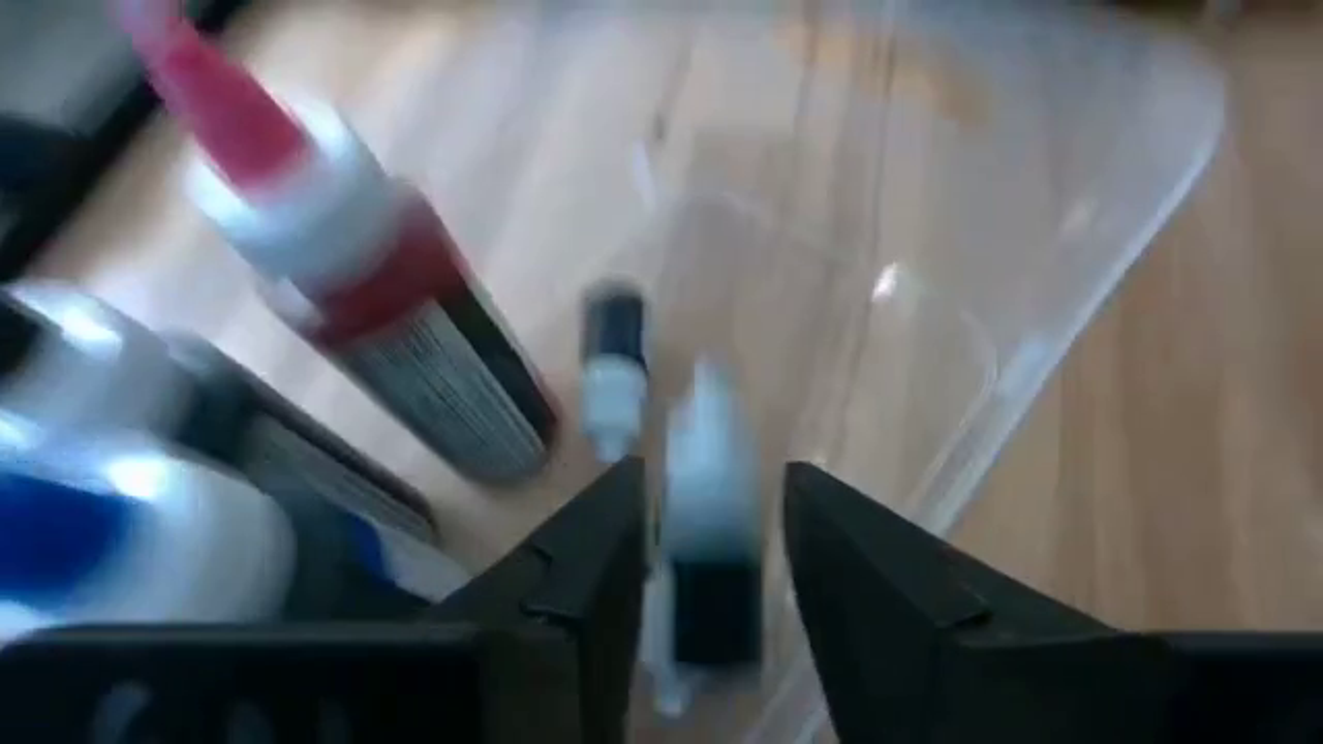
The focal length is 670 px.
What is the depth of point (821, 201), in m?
0.210
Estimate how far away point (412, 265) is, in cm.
11.4
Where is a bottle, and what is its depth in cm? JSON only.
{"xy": [612, 389], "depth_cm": 16.9}
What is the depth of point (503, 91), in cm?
26.4
